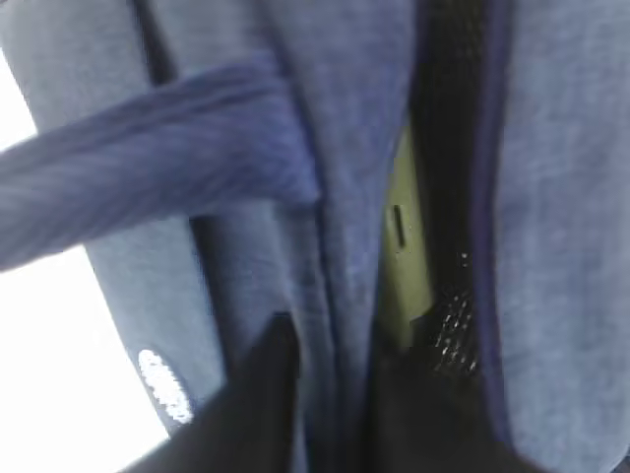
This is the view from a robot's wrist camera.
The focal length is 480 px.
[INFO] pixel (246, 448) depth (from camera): 6.6 centimeters
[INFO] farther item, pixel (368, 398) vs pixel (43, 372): pixel (43, 372)
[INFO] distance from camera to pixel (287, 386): 8.9 centimeters
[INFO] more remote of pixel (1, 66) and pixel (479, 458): pixel (1, 66)
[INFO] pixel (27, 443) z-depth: 25.2 centimeters
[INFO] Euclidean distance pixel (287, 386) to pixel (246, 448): 2.3 centimeters
